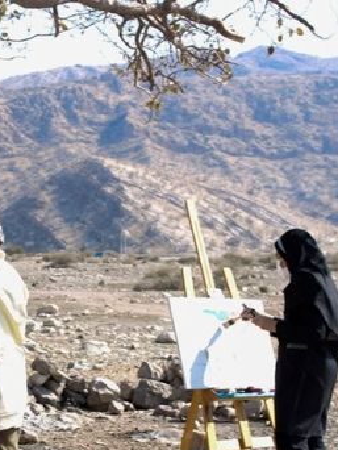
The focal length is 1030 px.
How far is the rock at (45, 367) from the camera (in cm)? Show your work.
Endpoints: (30, 363), (57, 369)
True size ≈ 28.1 cm
Apparent size = √((57 − 30)² + (369 − 363)²) = 28 px
Depth = focal length × true size ÷ apparent size = 1030 × 28.1 ÷ 28 = 1033.7 cm
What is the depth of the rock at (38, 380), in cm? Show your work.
Endpoints: (28, 378), (49, 378)
True size ≈ 21.5 cm
Apparent size = 49 − 28 = 21 px
Depth = focal length × true size ÷ apparent size = 1030 × 21.5 ÷ 21 = 1054.5 cm
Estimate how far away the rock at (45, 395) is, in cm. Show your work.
Endpoints: (31, 388), (59, 404)
True size ≈ 32.2 cm
Apparent size = √((59 − 31)² + (404 − 388)²) = 32 px
Depth = focal length × true size ÷ apparent size = 1030 × 32.2 ÷ 32 = 1036.4 cm
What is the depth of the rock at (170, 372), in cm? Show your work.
Endpoints: (173, 356), (173, 385)
True size ≈ 30.9 cm
Apparent size = 385 − 356 = 29 px
Depth = focal length × true size ÷ apparent size = 1030 × 30.9 ÷ 29 = 1097.5 cm
